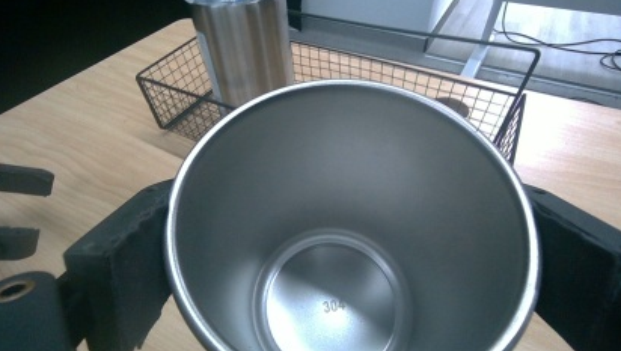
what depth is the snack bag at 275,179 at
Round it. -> I can't see the snack bag here.
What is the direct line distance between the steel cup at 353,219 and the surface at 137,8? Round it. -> 1.46 m.
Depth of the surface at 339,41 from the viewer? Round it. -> 1.87 m.
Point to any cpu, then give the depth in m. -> No cpu in view, so I can't say.
